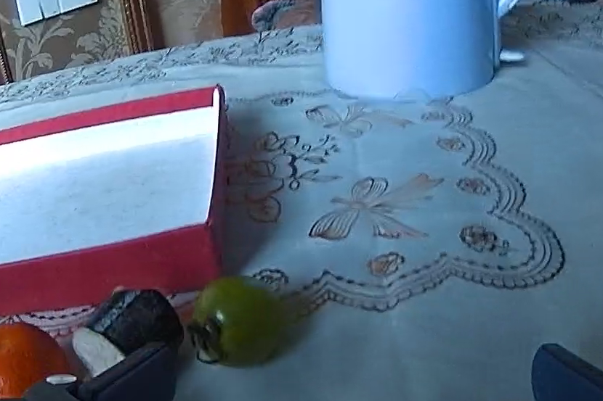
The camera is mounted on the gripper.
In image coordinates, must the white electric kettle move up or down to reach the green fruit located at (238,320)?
down
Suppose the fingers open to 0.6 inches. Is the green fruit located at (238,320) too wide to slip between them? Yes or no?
Yes.
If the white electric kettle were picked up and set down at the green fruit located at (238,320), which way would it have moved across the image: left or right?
left
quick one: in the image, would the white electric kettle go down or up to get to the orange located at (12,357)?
down
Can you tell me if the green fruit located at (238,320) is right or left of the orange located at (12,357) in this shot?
right
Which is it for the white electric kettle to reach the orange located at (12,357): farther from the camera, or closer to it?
closer
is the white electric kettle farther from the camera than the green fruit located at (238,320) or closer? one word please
farther
